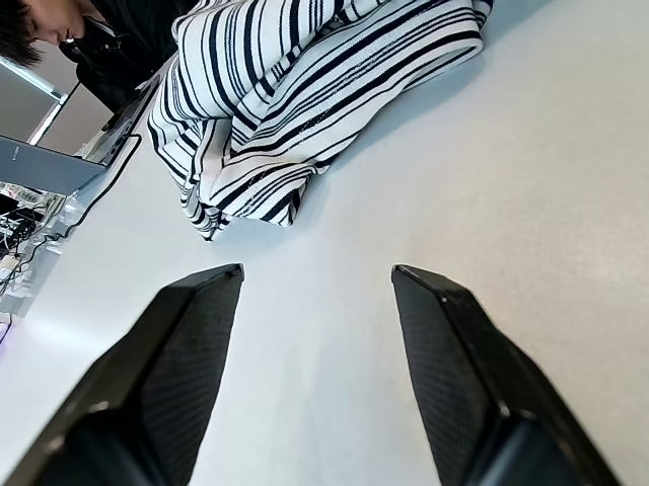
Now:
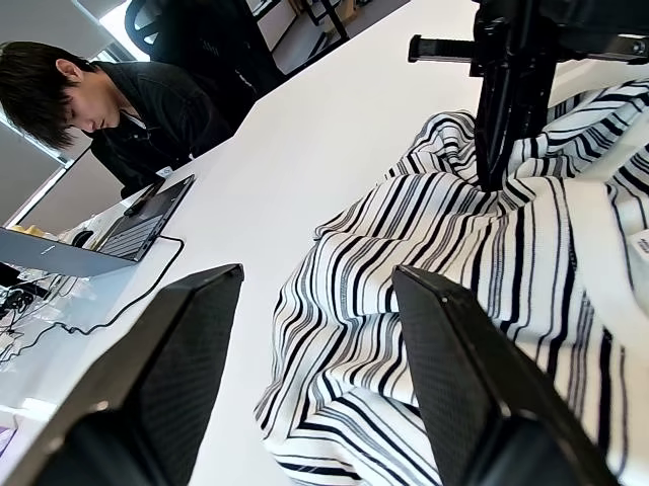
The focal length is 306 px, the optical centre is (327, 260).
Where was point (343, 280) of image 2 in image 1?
moved
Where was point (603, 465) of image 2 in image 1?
on the gripper
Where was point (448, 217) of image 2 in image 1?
moved
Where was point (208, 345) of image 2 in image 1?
on the gripper
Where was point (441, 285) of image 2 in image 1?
on the gripper
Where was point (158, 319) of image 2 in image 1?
on the gripper
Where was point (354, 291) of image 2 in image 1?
moved
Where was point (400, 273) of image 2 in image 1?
on the gripper
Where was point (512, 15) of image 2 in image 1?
out of view
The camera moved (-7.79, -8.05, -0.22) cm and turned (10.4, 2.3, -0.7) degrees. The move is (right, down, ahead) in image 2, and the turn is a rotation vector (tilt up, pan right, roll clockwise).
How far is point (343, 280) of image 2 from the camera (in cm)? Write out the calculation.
In image 1: it moved, so can't triangulate
Depth ≈ 20.4 cm
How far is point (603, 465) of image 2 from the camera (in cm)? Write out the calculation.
In image 1: it moves with the camera, so can't triangulate
Depth ≈ 4.2 cm
